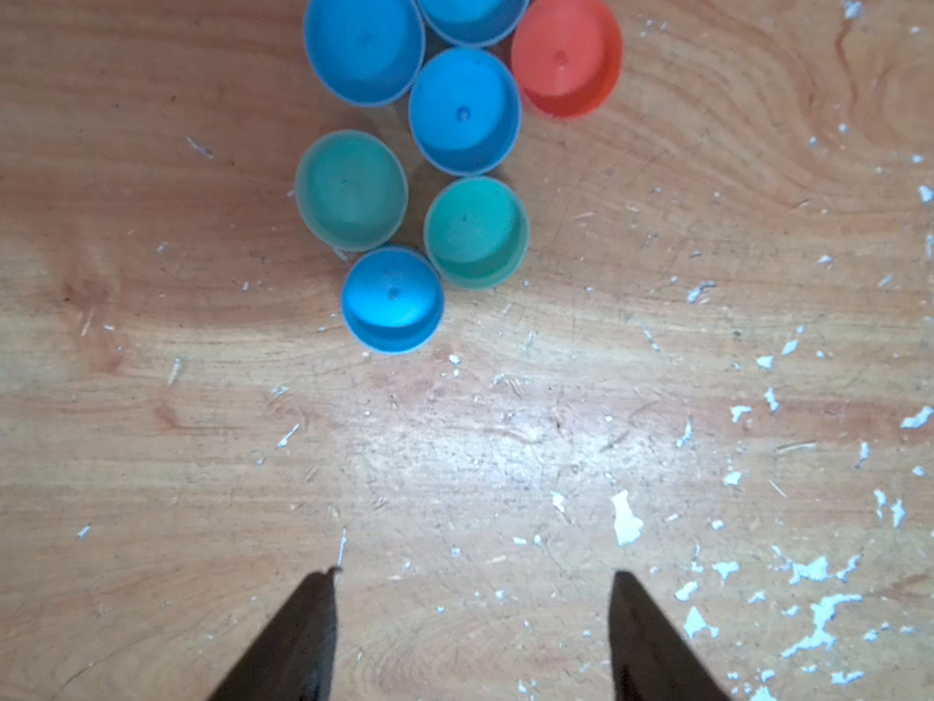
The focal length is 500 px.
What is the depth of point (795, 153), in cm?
13.6
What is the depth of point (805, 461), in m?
0.166
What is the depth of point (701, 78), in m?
0.128
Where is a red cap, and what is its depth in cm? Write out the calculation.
Position in the image: (569, 34)
Edge pixels: (512, 45), (621, 58)
Size in the image = sqrt((621 - 512)^2 + (58 - 45)^2) = 110 px
True size: about 2.6 cm
Distance from the camera = focal length * true size / size in the image = 500 * 2.6 / 110 = 11.8 cm
